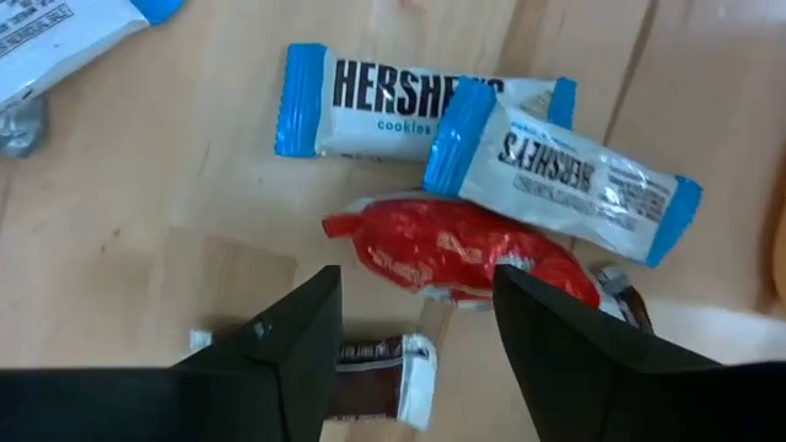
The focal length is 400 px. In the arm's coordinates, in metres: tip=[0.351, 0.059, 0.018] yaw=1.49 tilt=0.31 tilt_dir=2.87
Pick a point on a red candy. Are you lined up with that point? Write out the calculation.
Red candy: pixel (432, 243)
Spot straight below the gripper: (428, 285)
Error right in the image ≈ 0.001 m
Error up in the image ≈ 0.012 m
Image right, in the arm's axes = (cos(yaw), sin(yaw)) = (cos(1.49), sin(1.49)) = (0.081, 0.997)
Image up, in the arm's axes = (-sin(yaw), cos(yaw)) = (-0.997, 0.081)
Move = error right × image right + error up × image up = 0.001 × (0.081, 0.997) + 0.012 × (-0.997, 0.081) = (-0.012, 0.002) m
Goal = tip + move = (0.351, 0.059) + (-0.012, 0.002) = (0.339, 0.061) m
Length of the move = √((-0.012)² + 0.002²) = 0.012 m
Lined up (within 0.02 m)? 0.012 < 0.02, so yes
